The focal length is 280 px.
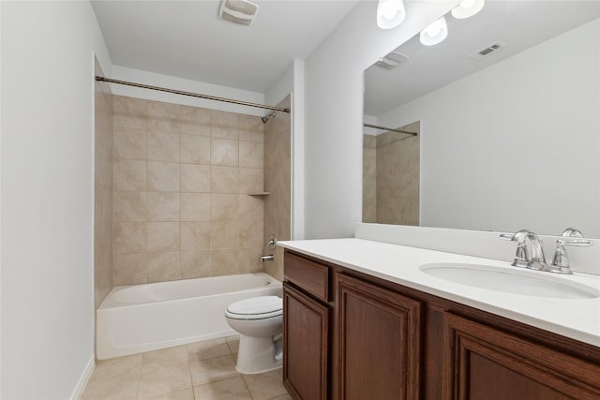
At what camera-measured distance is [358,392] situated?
3.06 feet

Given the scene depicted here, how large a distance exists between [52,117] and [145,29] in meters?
1.25

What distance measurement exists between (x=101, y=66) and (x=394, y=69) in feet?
6.92

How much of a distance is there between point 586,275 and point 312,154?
177 cm

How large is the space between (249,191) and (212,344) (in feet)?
5.09

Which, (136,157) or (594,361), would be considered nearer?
(594,361)

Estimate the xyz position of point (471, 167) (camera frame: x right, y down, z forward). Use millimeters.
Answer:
(721, -138, 1169)

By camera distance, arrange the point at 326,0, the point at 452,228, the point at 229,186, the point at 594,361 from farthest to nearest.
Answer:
the point at 229,186, the point at 326,0, the point at 452,228, the point at 594,361

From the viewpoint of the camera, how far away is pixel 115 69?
2.57 metres

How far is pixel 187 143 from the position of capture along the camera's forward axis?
9.30 ft

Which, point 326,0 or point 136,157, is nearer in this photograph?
point 326,0

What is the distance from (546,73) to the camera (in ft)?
3.04

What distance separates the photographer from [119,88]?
2576 mm

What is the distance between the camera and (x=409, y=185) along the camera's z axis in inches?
58.6

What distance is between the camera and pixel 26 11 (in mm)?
958

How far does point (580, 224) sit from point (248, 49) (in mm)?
2331

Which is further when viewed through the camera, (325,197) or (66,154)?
(325,197)

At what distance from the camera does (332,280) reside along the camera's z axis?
1.09 meters

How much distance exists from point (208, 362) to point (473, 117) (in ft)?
6.92

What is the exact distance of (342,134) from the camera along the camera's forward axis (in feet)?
6.27

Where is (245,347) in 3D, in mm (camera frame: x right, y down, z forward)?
(-356, 957, 1802)

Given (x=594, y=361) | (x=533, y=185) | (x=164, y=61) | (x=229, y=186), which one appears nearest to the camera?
(x=594, y=361)

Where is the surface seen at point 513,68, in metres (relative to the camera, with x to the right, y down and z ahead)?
(0.78, -0.48, 1.02)
